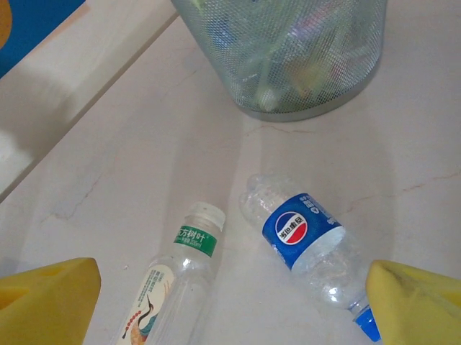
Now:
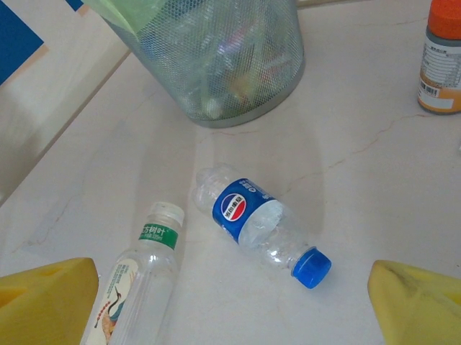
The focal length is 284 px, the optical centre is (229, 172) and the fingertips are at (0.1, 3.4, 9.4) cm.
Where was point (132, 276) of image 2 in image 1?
[167, 287]
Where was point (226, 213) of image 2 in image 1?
[281, 234]
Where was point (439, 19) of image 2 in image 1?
out of view
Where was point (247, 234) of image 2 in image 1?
[303, 263]
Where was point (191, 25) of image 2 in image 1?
[267, 2]
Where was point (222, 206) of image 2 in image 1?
[278, 224]
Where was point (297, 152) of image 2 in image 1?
[363, 166]
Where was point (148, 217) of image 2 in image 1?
[186, 218]
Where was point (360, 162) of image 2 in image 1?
[444, 190]
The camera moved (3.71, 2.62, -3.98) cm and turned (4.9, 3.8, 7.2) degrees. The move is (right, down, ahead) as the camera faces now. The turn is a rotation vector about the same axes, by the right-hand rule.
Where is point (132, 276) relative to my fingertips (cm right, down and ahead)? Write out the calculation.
Same point in image 1: (167, 287)
Lens distortion: small
With the camera's turn undone = (167, 287) rotated by (-4.9, -3.8, -7.2) degrees = (161, 327)
Shift in y = 327 - 276 = 51 px
Pixels from centre = 327 - 172 = 155 px
Depth = (focal length * move down - pixels from centre * move ahead) / shift = (284 * 2.62 - 155 * (-3.98)) / 51 = (744.08 - (-616.9)) / 51 = 1360.98 / 51 = 26.7 cm
Right of the camera = (x - centre x) * depth / focal length = (132 - 229) * 26.7 / 284 = -9.1 cm
Down from the camera = (y - centre y) * depth / focal length = (276 - 172) * 26.7 / 284 = 9.8 cm
Offset = (right, down, depth) - fingertips = (-9.1, 9.8, 26.7) - (0.1, 3.4, 9.4) = (-9.2, 6.4, 17.3) cm
Is that point where the fingertips would close? no
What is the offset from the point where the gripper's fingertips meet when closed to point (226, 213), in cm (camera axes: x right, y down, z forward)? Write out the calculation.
Same point in image 1: (281, 234)
Lens distortion: small
With the camera's turn undone = (281, 234) rotated by (-4.9, -3.8, -7.2) degrees = (272, 253)
Shift in x = 272 - 226 = 46 px
Pixels from centre = 272 - 229 = 43 px
Depth = (focal length * move right - pixels from centre * move ahead) / shift = (284 * 3.71 - 43 * (-3.98)) / 46 = (1053.64 - (-171.14)) / 46 = 1224.78 / 46 = 26.6 cm
Right of the camera = (x - centre x) * depth / focal length = (226 - 229) * 26.6 / 284 = -0.3 cm
Down from the camera = (y - centre y) * depth / focal length = (213 - 172) * 26.6 / 284 = 3.8 cm
Offset = (right, down, depth) - fingertips = (-0.3, 3.8, 26.6) - (0.1, 3.4, 9.4) = (-0.4, 0.4, 17.2) cm
Is that point where the fingertips would close? no
